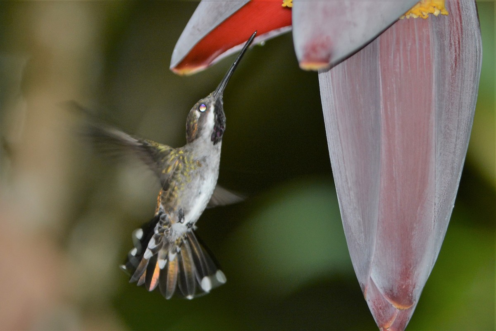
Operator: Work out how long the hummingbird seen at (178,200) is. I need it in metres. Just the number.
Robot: 0.110
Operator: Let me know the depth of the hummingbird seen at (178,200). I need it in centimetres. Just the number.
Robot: 24.0
